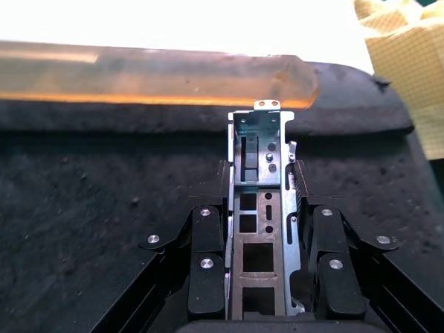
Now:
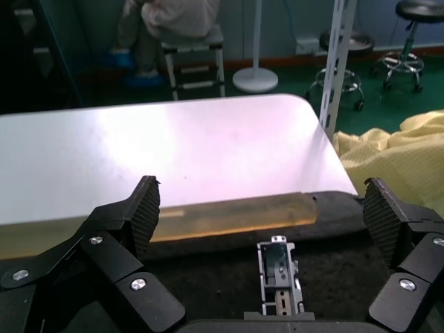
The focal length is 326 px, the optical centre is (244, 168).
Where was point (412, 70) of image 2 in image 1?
out of view
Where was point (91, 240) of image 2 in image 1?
on the gripper
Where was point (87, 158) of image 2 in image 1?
out of view
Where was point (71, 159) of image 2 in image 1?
out of view
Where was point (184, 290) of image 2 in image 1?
[74, 191]
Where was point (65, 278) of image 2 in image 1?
on the gripper
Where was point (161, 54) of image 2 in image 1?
out of view
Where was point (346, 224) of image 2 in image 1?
[361, 118]
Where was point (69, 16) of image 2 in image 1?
out of view
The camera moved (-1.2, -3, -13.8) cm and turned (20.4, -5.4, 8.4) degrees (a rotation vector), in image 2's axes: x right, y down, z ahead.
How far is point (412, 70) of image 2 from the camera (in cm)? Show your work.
Same point in image 1: out of view, so can't triangulate
Depth by eye: about 225.0 cm
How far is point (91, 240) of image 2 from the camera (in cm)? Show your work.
Same point in image 1: it moves with the camera, so can't triangulate
Depth by eye: about 10.1 cm
